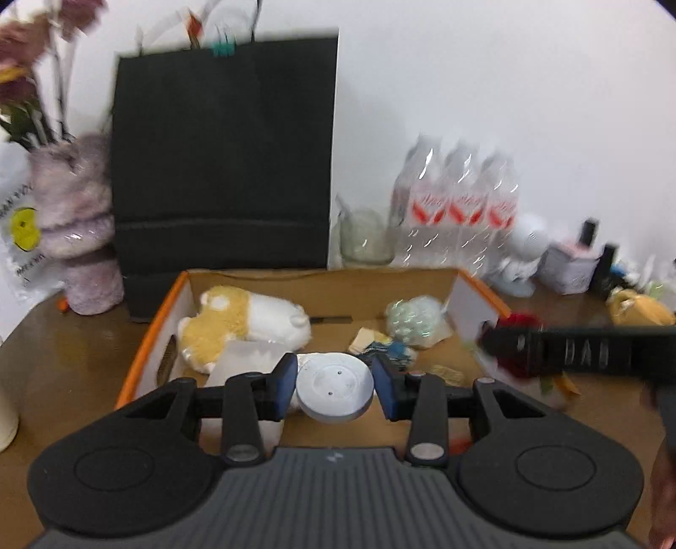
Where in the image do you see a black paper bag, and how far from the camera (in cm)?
(223,156), 29.1 cm

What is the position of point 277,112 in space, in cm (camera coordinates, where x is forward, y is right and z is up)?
(27.7, -5.9, 17.0)

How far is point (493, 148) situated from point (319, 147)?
1.010 feet

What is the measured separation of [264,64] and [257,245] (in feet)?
0.645

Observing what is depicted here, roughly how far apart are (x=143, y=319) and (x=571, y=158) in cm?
75.5

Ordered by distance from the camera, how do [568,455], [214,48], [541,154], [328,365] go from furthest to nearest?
1. [541,154]
2. [214,48]
3. [328,365]
4. [568,455]

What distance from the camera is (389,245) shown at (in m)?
0.447

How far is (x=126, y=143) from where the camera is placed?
26.1 centimetres

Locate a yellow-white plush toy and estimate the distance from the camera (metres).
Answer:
(240, 325), 0.292 metres

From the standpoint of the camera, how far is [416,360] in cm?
31.7

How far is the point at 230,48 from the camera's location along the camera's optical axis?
24.7cm

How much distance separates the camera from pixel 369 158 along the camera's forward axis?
418 millimetres

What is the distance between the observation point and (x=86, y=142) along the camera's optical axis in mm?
255

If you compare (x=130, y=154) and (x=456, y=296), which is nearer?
(x=130, y=154)

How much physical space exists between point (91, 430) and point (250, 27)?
0.450 m

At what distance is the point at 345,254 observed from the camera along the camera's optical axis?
16.97 inches

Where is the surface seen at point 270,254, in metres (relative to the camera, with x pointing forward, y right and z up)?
(0.341, -0.073, 0.031)

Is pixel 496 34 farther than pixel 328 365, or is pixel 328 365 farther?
pixel 496 34

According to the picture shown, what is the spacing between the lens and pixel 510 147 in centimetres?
42.8

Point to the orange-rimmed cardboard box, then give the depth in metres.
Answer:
[148,338], 0.217 metres
